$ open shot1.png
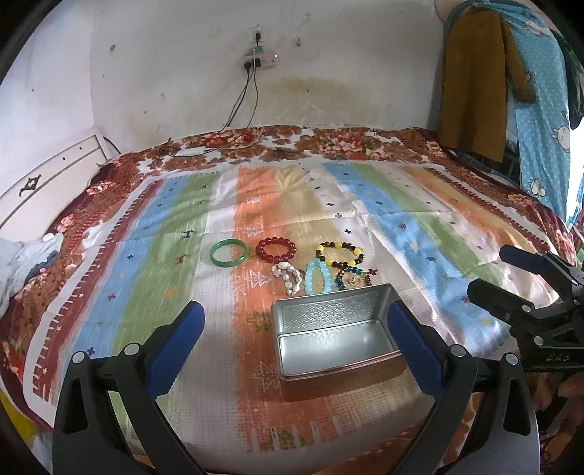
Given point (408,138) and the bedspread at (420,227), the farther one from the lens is point (408,138).
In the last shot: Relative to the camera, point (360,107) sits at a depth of 42 inches.
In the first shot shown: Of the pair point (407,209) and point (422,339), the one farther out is point (407,209).
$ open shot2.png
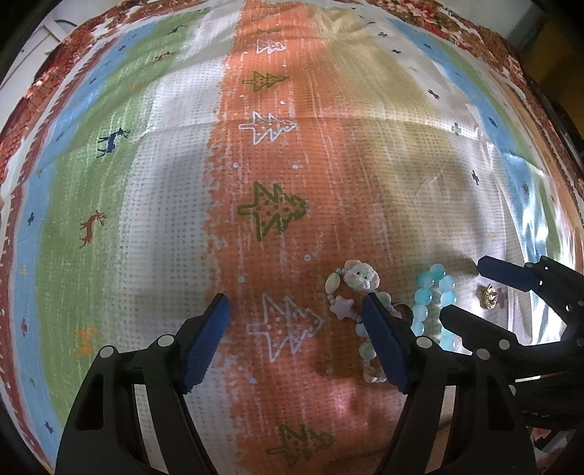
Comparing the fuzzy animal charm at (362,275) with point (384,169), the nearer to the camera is the fuzzy animal charm at (362,275).
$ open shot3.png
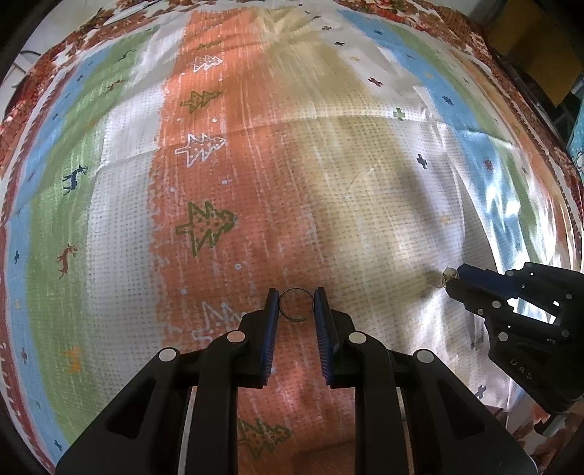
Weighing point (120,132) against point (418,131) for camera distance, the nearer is point (120,132).
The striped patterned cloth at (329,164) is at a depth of 6 inches.
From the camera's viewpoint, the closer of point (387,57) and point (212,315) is point (212,315).
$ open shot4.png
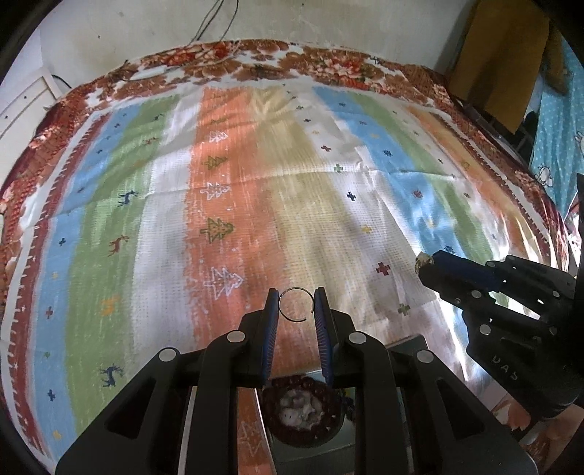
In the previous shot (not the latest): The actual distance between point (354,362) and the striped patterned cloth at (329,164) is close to 5 inches.
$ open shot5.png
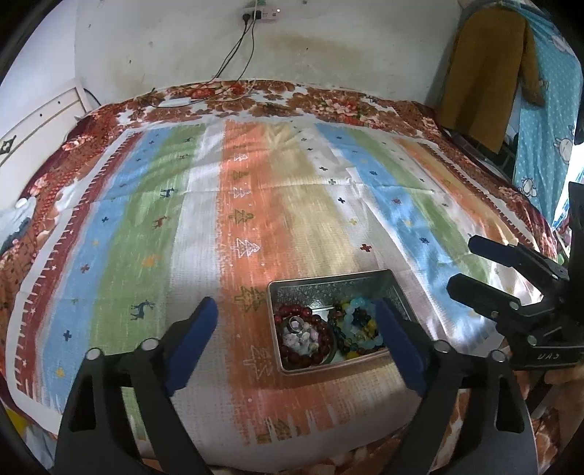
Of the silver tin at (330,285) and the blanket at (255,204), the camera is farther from the blanket.
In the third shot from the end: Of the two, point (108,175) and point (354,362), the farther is point (108,175).
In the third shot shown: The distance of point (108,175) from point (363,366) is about 9 inches.
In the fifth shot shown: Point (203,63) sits 29 inches from the camera.
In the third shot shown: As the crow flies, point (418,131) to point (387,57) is 6 inches.
